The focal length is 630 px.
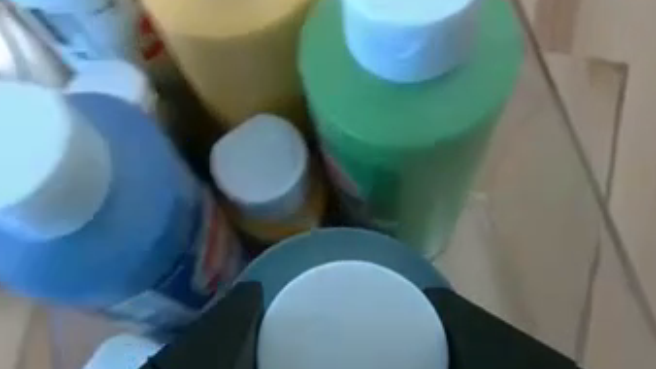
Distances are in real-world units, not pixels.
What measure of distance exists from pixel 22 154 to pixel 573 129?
0.237 meters

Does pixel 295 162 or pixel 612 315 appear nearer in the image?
pixel 295 162

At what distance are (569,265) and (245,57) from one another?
17.2cm

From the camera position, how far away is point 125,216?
131mm

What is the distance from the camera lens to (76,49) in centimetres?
19.1

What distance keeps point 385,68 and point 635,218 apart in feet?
0.600

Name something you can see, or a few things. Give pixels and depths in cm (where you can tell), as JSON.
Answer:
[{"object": "clear tray", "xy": [571, 138]}, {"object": "darker blue bottle", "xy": [78, 206], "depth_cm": 12.0}, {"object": "white cap", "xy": [352, 360], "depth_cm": 8.9}]

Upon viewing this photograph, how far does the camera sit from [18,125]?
4.42 inches

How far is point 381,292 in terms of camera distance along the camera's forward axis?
0.091 metres

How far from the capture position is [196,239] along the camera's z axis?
15.3 cm

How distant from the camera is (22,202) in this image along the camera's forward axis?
0.110m

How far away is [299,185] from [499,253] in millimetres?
124

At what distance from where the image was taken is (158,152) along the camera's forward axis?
0.140 meters

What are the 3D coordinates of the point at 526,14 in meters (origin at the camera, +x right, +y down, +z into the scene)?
(0.092, -0.079, 0.302)

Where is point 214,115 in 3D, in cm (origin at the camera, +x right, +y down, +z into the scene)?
(-3.7, -2.2, 19.9)

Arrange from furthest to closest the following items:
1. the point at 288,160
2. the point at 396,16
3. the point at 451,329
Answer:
the point at 288,160
the point at 396,16
the point at 451,329

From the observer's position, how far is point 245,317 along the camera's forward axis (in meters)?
0.089

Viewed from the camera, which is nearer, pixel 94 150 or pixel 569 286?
pixel 94 150
